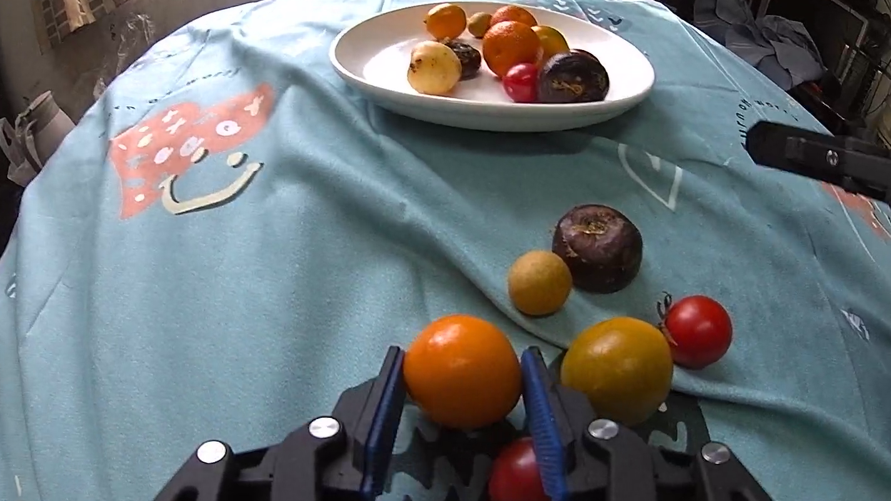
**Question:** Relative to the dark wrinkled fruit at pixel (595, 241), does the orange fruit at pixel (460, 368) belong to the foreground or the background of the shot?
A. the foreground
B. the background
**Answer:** A

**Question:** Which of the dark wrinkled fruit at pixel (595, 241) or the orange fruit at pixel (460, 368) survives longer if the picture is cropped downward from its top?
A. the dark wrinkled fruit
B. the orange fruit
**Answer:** B

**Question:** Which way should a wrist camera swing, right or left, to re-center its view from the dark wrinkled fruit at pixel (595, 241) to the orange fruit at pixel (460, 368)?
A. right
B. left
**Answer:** B

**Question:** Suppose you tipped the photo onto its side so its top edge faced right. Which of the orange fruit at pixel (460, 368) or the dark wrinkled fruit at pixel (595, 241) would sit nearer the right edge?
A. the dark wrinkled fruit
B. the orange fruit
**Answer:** A

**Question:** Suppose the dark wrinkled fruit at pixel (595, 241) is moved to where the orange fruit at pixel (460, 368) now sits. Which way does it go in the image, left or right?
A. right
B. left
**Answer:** B

